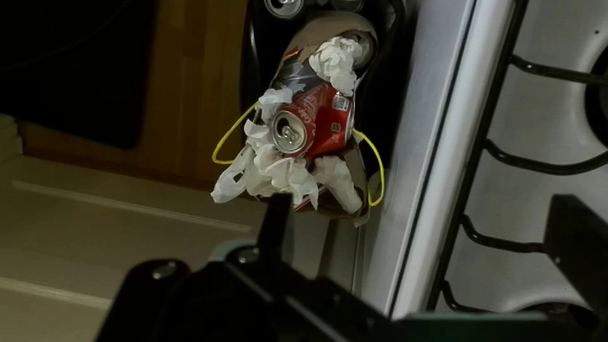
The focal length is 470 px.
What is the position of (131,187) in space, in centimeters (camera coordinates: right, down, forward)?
(-52.9, 5.1, 148.8)

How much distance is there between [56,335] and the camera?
0.918 m

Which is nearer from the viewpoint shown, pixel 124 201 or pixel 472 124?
pixel 472 124

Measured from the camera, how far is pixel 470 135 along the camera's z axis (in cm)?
30.7

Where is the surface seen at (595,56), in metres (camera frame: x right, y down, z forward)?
(0.192, -0.076, 0.299)

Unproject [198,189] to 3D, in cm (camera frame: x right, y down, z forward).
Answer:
(-32.9, 5.8, 150.3)

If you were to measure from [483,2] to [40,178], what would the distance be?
1.472 m

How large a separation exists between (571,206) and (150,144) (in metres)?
1.445

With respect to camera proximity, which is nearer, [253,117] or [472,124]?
[472,124]

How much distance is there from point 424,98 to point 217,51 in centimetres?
101.0

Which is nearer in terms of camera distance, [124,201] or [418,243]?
[418,243]

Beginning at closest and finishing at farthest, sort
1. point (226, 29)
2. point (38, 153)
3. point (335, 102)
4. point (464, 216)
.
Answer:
1. point (464, 216)
2. point (335, 102)
3. point (226, 29)
4. point (38, 153)

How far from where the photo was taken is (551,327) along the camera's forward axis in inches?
3.61

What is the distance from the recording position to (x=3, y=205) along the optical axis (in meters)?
1.290

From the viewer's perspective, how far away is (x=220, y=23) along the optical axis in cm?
128.8

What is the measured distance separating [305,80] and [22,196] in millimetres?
1099

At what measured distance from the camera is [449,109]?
316mm

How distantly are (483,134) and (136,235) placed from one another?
1.135 m

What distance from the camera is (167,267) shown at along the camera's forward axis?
0.110 meters

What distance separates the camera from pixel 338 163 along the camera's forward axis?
631 millimetres

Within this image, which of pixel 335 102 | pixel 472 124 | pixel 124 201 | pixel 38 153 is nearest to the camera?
pixel 472 124

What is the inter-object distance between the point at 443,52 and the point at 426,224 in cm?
13.0

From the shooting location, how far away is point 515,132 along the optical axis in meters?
0.323
